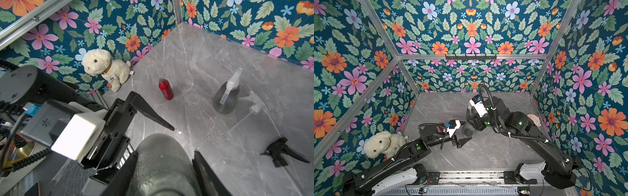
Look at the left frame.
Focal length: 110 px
Question: Where does the red bottle at pixel 165,89 sit, left or right, with respect to the gripper?
Answer: The red bottle at pixel 165,89 lies to the gripper's right.

Question: Tool tip moves 200mm along its heading. Still short of the red bottle at pixel 165,89 afterwards?
Answer: Yes.

